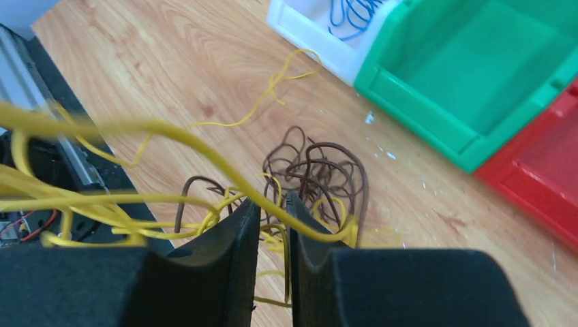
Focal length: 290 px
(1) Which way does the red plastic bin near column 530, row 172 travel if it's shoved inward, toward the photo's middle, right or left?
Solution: left
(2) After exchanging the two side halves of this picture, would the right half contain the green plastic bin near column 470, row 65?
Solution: no
